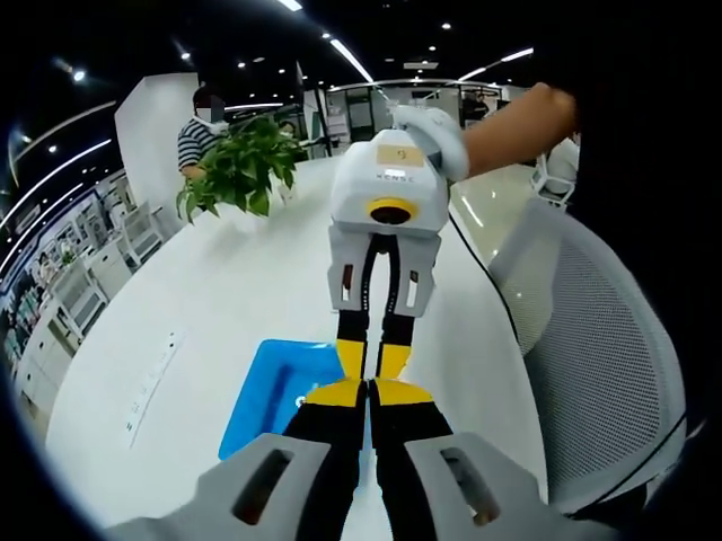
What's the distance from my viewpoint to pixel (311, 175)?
1.202 meters

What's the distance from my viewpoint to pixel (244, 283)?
0.468 meters

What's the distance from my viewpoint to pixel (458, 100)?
4.552 meters

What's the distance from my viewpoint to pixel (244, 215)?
0.831 meters

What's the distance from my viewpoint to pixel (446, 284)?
0.392 meters

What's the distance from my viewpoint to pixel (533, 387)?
0.242 meters

